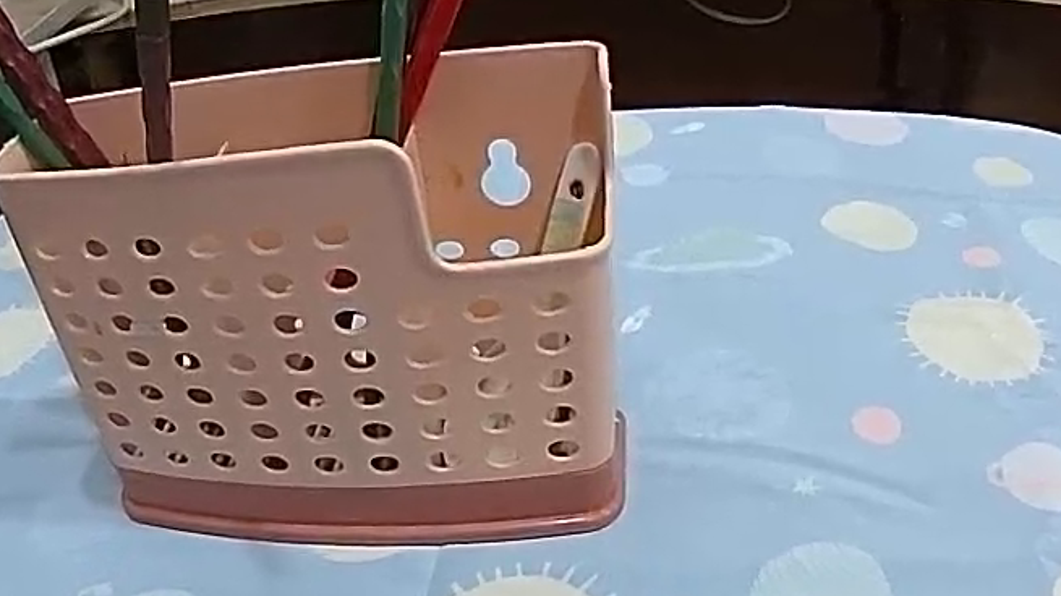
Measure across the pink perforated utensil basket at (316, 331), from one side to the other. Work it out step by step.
Real size ~ 16.0 cm
Edge pixels: (292, 69), (330, 542)
Apparent size = sqrt((330 - 292)**2 + (542 - 69)**2) = 475 px
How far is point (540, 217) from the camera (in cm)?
32.0
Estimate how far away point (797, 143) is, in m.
0.505
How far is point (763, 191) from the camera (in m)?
0.473
